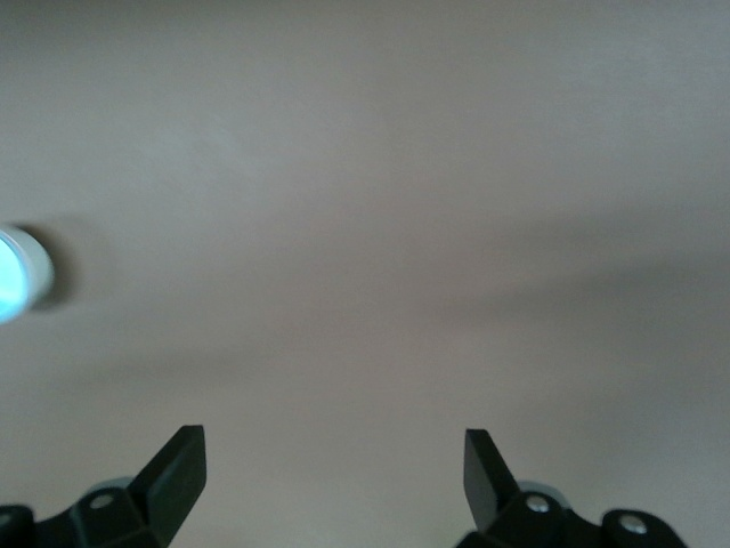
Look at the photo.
**Question:** What's the camera depth reading for the spot at pixel (245, 228)?
**Answer:** 0.552 m from the camera.

**Question:** Estimate the distance that separates the spot at pixel (349, 34) and the spot at pixel (663, 215).
**Answer:** 0.417 m

**Question:** I'd like the distance from the camera to the spot at pixel (639, 83).
**Answer:** Estimated at 0.481 m.

**Question:** Under 1.1 m from the camera, the spot at pixel (349, 34)? Write 1 for yes and 0 for no.
**Answer:** 1

**Question:** Could you estimate how far the spot at pixel (152, 376) is from the camera?
**Answer:** That's 0.614 m.

**Question:** Depth of the spot at pixel (682, 223) from the viewer?
**Answer:** I'd estimate 0.514 m.

